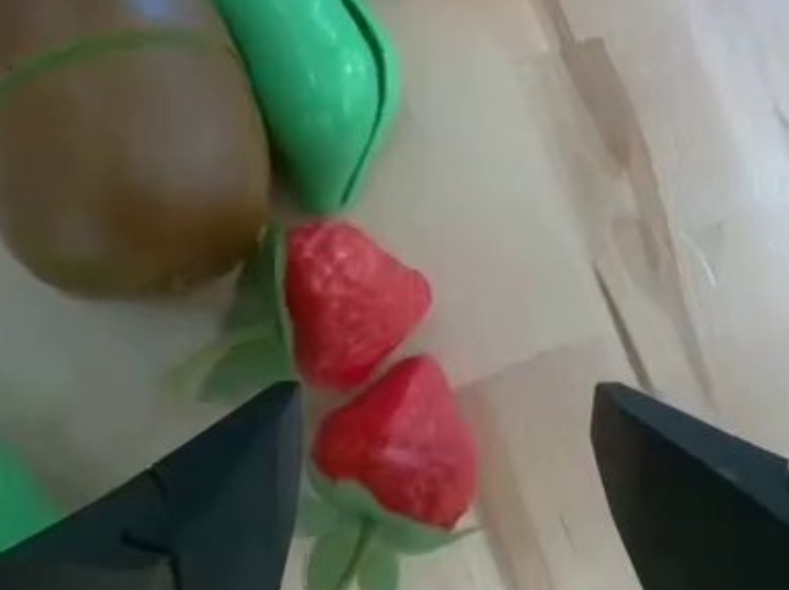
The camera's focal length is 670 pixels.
(1) Reading across the image the way English is read, which one comes later, the small red strawberry at <394, 441> or the brown ball?
Solution: the small red strawberry
(2) If the image is given a quarter turn clockwise, would the small red strawberry at <394, 441> end up below or above the brown ball?
Solution: below
